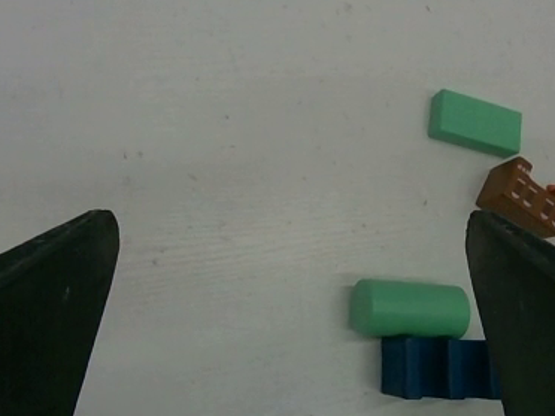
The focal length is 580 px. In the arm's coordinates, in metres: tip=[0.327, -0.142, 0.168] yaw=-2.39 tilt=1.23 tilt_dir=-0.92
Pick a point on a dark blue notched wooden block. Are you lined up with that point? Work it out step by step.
Dark blue notched wooden block: pixel (425, 369)
Spot straight below the gripper: (207, 318)
Offset right in the image ≈ 0.111 m
Offset up in the image ≈ -0.023 m
Image right, in the arm's axes = (cos(yaw), sin(yaw)) = (cos(-2.39), sin(-2.39)) = (-0.731, -0.683)
Image up, in the arm's axes = (-sin(yaw), cos(yaw)) = (0.683, -0.731)
Move = offset right × image right + offset up × image up = 0.111 × (-0.731, -0.683) + (-0.023) × (0.683, -0.731) = (-0.097, -0.059) m
Target = tip + move = (0.327, -0.142) + (-0.097, -0.059) = (0.230, -0.201) m
Distance to move = √((-0.097)² + (-0.059)²) = 0.114 m
Lined up (within 0.02 m)? 0.114 ≥ 0.02, so no
